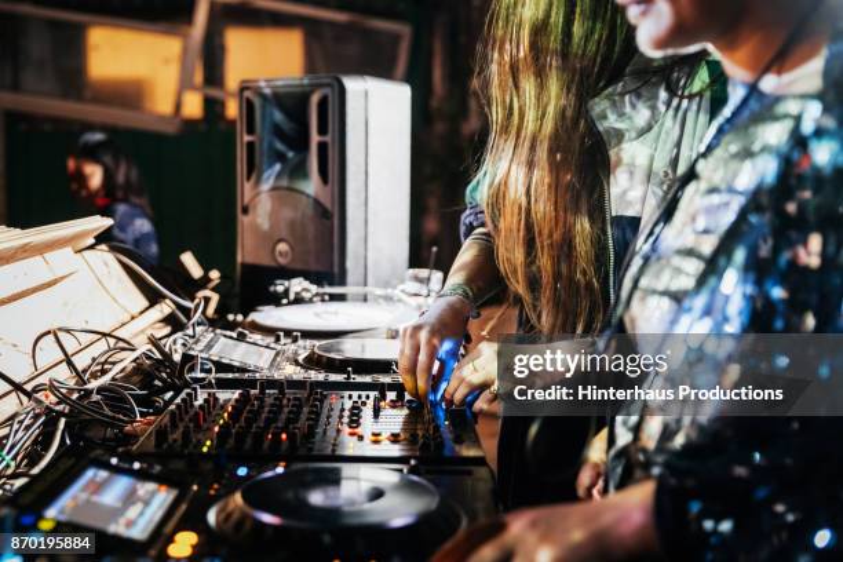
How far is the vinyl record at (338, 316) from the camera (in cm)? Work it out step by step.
Edges: (247, 318), (409, 318)
Physical size: about 39.1 cm
Size in the image = 409 - 247 = 162 px
Focal length: about 850 px
Distance from the camera = focal length * physical size / size in the image = 850 * 39.1 / 162 = 205.2 cm
